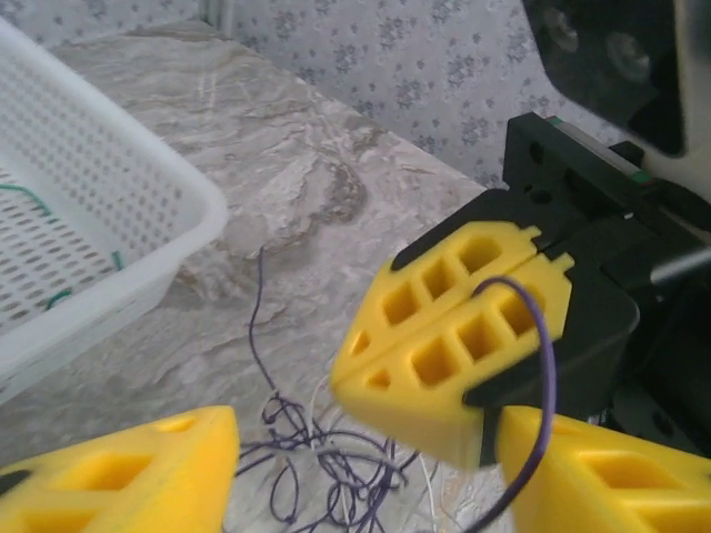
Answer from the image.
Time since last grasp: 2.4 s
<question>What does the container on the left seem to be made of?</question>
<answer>It seems to be made of plastic.</answer>
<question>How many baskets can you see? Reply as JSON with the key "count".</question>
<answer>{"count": 1}</answer>
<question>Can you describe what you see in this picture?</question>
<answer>Yellow and black robot grippers are working over a grey marbled surface, with a tangle of purple and white cord below and a white perforated basket to the left.</answer>
<question>For this image, determine the depth of point x=684, y=80. Reply in plain English.</question>
<answer>Maybe 2.5 in.</answer>
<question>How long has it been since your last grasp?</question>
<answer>It has been 2.4 s since my last grasp.</answer>
<question>Let me know the depth of point x=74, y=386. Reply in plain English.</question>
<answer>Around 11.1 in.</answer>
